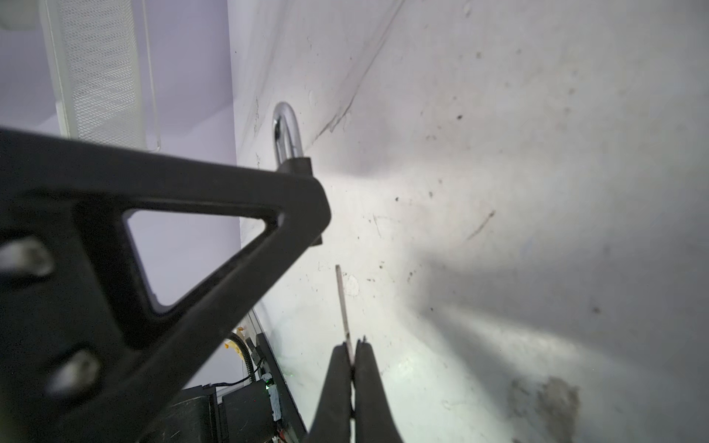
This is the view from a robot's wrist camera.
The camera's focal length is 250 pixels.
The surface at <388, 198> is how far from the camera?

Maybe 11.9 cm.

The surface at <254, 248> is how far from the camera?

Maybe 6.8 cm.

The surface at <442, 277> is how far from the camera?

Maybe 9.8 cm.

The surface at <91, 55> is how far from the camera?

Maybe 28.6 cm.

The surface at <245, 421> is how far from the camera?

Maybe 27.7 cm.

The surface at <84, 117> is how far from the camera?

Maybe 28.7 cm.

